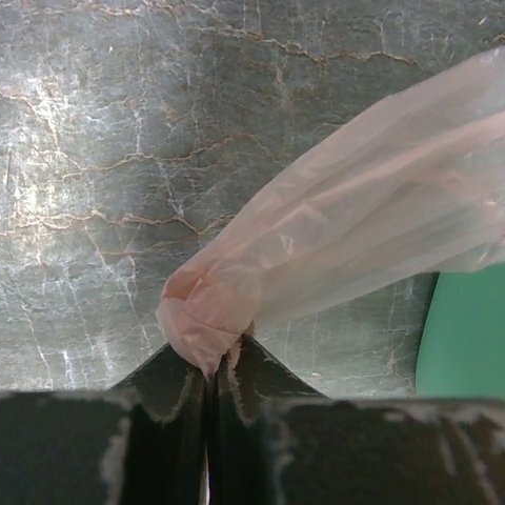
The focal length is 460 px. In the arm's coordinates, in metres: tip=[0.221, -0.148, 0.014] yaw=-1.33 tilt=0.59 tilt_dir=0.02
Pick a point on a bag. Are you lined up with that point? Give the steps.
Bag: at (397, 201)
Spot straight below the gripper: (209, 301)
Error right in the image ≈ 0.059 m
Error up in the image ≈ 0.035 m
Image right, in the arm's axes = (cos(yaw), sin(yaw)) = (cos(-1.33), sin(-1.33)) = (0.238, -0.971)
Image up, in the arm's axes = (-sin(yaw), cos(yaw)) = (0.971, 0.238)
Move = error right × image right + error up × image up = 0.059 × (0.238, -0.971) + 0.035 × (0.971, 0.238) = (0.048, -0.049) m
New position = tip + move = (0.221, -0.148) + (0.048, -0.049) = (0.269, -0.197) m
Distance to move = √(0.048² + (-0.049)²) = 0.069 m
Lined up (within 0.02 m)? 0.069 ≥ 0.02, so no
